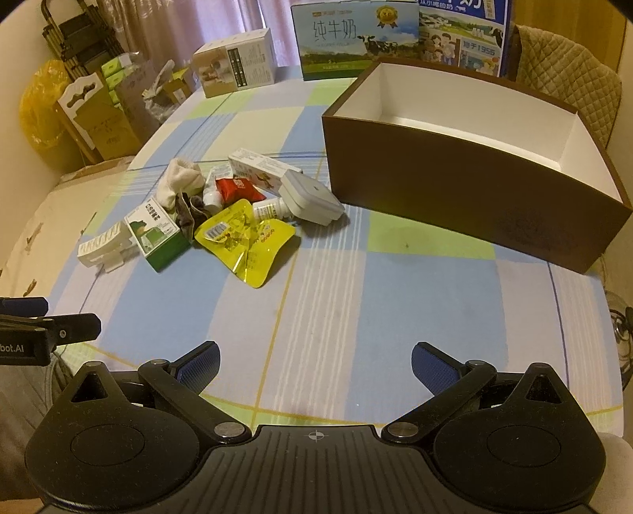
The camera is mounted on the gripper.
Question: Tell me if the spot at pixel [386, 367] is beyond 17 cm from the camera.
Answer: Yes.

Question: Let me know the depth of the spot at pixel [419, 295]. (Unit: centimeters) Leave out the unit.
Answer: 27.3

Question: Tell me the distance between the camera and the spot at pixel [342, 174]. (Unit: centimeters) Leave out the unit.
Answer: 31.3

